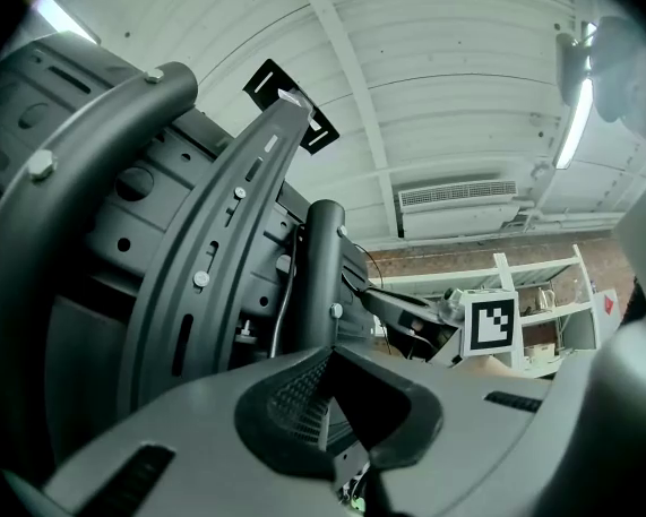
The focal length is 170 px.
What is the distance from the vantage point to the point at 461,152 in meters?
1.184

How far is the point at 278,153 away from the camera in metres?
0.208

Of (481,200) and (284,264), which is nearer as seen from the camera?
(284,264)

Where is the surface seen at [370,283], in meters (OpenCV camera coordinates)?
(0.103, 0.054, 0.359)

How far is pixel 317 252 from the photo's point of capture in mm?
175

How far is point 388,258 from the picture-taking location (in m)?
2.208

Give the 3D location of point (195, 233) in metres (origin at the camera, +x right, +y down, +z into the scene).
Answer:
(-0.100, -0.020, 0.116)

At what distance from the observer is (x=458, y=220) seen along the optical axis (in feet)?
5.140

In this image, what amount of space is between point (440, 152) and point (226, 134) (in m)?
1.776

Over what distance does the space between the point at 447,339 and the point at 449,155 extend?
187.5 centimetres

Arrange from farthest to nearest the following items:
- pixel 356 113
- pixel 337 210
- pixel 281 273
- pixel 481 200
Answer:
pixel 481 200
pixel 356 113
pixel 337 210
pixel 281 273

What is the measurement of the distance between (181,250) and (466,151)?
2.045m

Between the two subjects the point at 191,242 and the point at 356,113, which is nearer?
the point at 191,242

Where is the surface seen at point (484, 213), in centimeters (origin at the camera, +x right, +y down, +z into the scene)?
(172.1, -50.5, 137.6)

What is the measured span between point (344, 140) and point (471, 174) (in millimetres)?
1359

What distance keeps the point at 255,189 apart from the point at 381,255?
2282 mm

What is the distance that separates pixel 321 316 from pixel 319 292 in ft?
0.073

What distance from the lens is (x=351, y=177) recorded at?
1565 millimetres

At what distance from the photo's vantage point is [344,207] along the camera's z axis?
84.04 inches

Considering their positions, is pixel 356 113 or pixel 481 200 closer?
pixel 356 113

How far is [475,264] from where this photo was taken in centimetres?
165.4

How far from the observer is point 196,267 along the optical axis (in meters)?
0.112

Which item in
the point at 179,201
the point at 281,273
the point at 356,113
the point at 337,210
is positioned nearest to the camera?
the point at 179,201
